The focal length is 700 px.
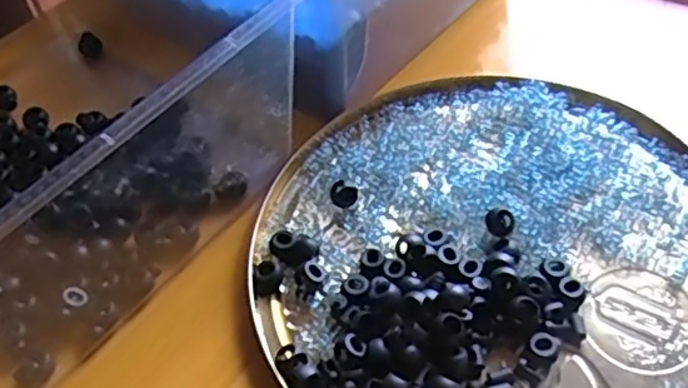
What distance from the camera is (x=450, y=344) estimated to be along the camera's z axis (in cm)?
37.2

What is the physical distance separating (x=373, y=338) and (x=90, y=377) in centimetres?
16.0

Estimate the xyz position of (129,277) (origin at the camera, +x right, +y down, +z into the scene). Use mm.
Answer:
(-128, 50, 421)

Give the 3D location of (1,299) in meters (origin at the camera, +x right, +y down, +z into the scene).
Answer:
(-0.199, 0.062, 0.410)

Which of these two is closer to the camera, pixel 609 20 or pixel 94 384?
pixel 94 384

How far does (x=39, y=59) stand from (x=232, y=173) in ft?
0.794

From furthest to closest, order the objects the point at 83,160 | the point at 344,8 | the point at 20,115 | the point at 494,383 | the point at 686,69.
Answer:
1. the point at 686,69
2. the point at 20,115
3. the point at 344,8
4. the point at 494,383
5. the point at 83,160

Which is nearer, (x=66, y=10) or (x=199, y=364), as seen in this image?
(x=199, y=364)

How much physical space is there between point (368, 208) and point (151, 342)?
0.154 m

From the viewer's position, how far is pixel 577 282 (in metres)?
0.398

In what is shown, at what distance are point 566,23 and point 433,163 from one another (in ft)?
3.889

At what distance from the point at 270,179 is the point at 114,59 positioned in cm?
19.7

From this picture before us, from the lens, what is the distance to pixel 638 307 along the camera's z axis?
400mm

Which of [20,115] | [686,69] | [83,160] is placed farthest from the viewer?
[686,69]

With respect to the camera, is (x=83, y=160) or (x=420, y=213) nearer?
(x=83, y=160)

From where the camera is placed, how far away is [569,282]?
39.9 centimetres

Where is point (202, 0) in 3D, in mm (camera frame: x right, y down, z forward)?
(-98, -134, 486)

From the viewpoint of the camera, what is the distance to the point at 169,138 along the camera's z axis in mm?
488

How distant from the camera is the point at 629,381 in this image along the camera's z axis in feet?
1.222

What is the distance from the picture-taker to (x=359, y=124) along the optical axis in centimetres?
50.0

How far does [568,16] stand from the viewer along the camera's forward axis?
1.509 metres

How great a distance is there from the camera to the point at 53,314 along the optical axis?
410 mm

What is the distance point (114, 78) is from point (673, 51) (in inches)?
49.57
